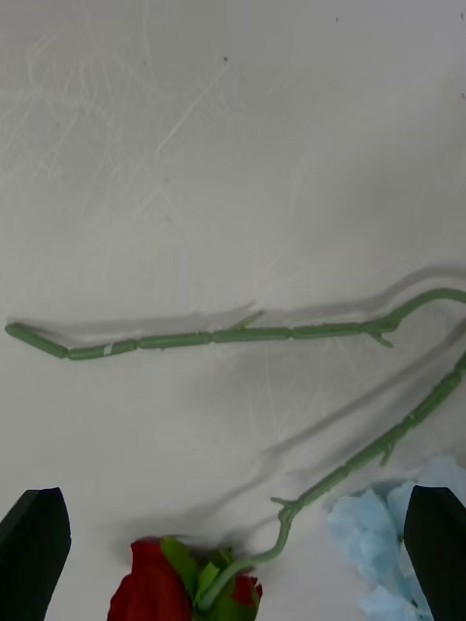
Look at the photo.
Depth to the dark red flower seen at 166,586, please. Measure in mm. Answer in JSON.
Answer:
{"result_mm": 214}
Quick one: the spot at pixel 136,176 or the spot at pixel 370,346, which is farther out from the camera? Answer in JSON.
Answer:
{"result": "spot at pixel 370,346"}
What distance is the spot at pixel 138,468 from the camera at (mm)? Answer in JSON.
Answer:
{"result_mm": 211}
